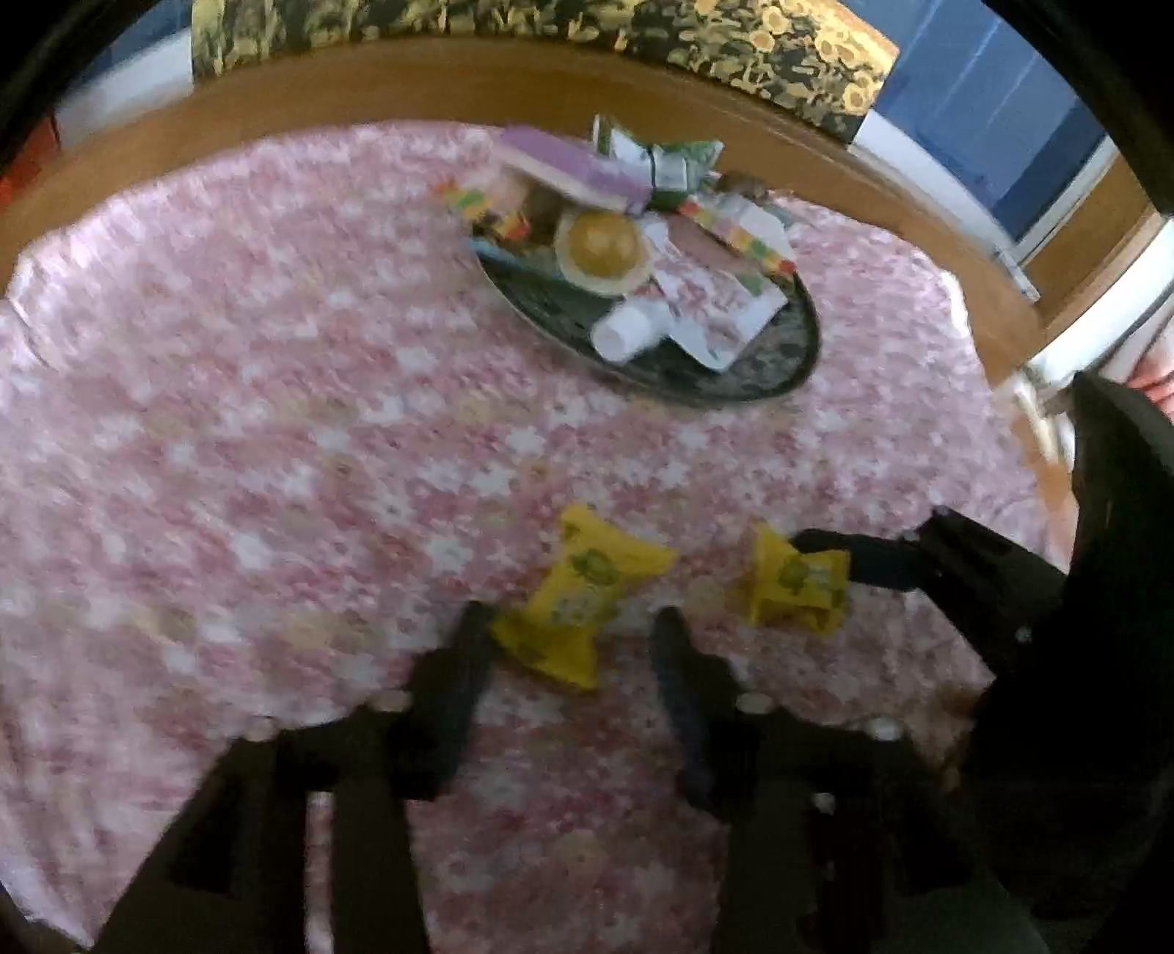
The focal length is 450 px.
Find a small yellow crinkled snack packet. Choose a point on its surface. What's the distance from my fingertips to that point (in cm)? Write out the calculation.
Where the fingertips would meet: pixel (566, 616), depth ~ 13.1 cm
Small yellow crinkled snack packet: pixel (601, 564), depth ~ 12.1 cm
Ahead = object depth - fingertip depth = 12.1 - 13.1 = -1.0 cm
Right of the fingertips ~ 0.9 cm
Down from the fingertips ~ -1.7 cm
Total distance = sqrt(ahead**2 + right**2 + down**2) = sqrt((-1.0)**2 + 0.9**2 + (-1.7)**2) = 2.2 cm
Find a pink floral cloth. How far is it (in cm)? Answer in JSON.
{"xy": [283, 432], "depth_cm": 12.4}
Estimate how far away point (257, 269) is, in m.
0.147
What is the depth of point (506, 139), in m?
0.130
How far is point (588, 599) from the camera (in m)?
0.120
